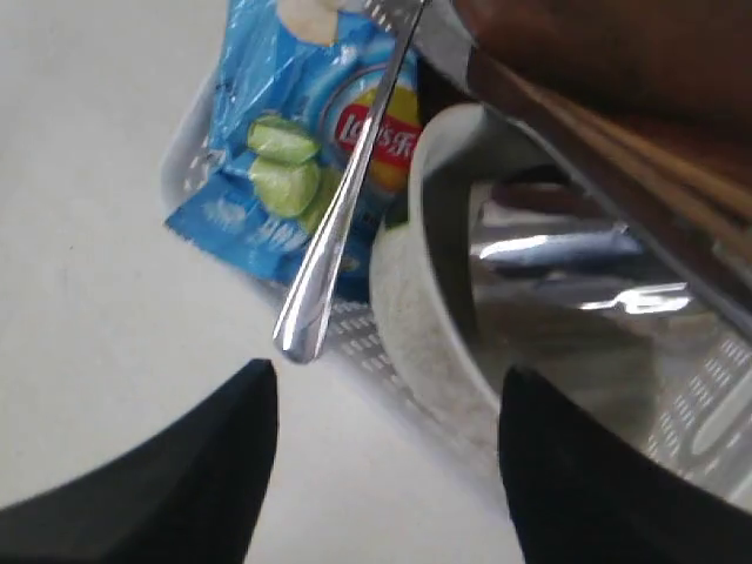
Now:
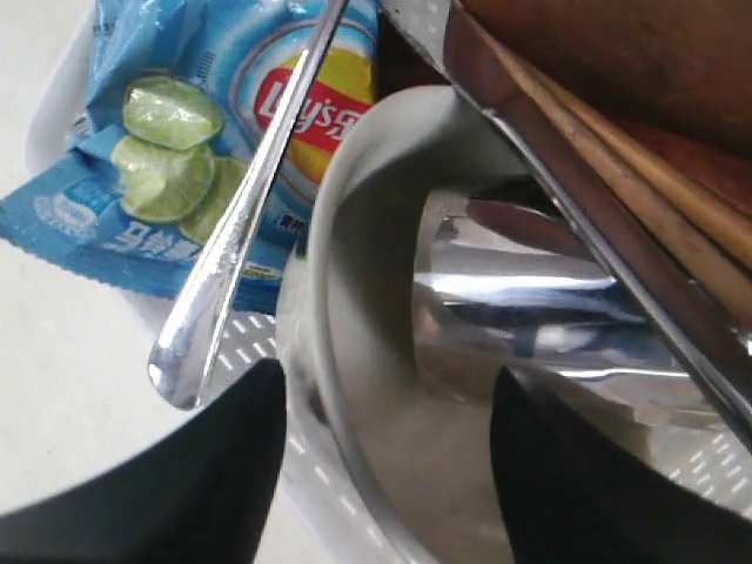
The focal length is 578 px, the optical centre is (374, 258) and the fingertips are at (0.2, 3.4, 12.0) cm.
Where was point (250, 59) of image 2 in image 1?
[333, 99]
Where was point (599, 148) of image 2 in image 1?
[595, 133]
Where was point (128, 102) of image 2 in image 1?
[252, 136]
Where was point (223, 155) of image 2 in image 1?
[325, 166]
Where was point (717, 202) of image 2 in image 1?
[680, 158]
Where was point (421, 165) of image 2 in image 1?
[463, 161]
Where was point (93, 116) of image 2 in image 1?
[230, 148]
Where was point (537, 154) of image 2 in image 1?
[552, 143]
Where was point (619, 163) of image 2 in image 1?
[611, 141]
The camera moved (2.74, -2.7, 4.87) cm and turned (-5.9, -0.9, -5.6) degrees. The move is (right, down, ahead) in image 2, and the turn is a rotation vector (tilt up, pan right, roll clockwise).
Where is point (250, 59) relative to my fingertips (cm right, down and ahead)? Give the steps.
In image 1: (333, 99)
Lens distortion: small
Corrected for the turn = (333, 99) rotated by (5.9, 0.9, 5.6) degrees = (360, 30)
Parallax in x = 360 − 250 = 110 px
Pixels from centre = 360 − 374 = -14 px
Depth = (focal length × move right − pixels from centre × move ahead) ÷ parallax = (578 × 2.74 − (-14) × 4.87) ÷ 110 = (1583.72 − (-68.18)) ÷ 110 = 1651.9 ÷ 110 = 15.0 cm
Right of the camera = (x − centre x) × depth ÷ focal length = (250 − 374) × 15.0 ÷ 578 = -3.2 cm
Down from the camera = (y − centre y) × depth ÷ focal length = (59 − 258) × 15.0 ÷ 578 = -5.2 cm
From the fingertips = (right, down, depth) − fingertips = (-3.2, -5.2, 15.0) − (0.2, 3.4, 12.0) = (-3.4, -8.6, 3.0) cm
Is that point where the fingertips would close? no
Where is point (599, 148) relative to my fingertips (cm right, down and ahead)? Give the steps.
In image 1: (595, 133)
Lens distortion: small
Corrected for the turn = (595, 133) rotated by (5.9, 0.9, 5.6) degrees = (626, 92)
Parallax in y = 92 − 148 = -56 px
Pixels from centre = 92 − 258 = -166 px
Depth = (focal length × move down − pixels from centre × move ahead) ÷ parallax = (578 × (-2.7) − (-166) × 4.87) ÷ (-56) = (-1560.6 − (-808.42)) ÷ (-56) = -752.18 ÷ (-56) = 13.4 cm
Right of the camera = (x − centre x) × depth ÷ focal length = (599 − 374) × 13.4 ÷ 578 = 5.2 cm
Down from the camera = (y − centre y) × depth ÷ focal length = (148 − 258) × 13.4 ÷ 578 = -2.6 cm
From the fingertips = (right, down, depth) − fingertips = (5.2, -2.6, 13.4) − (0.2, 3.4, 12.0) = (5.0, -6.0, 1.4) cm
Is that point where the fingertips would close? no
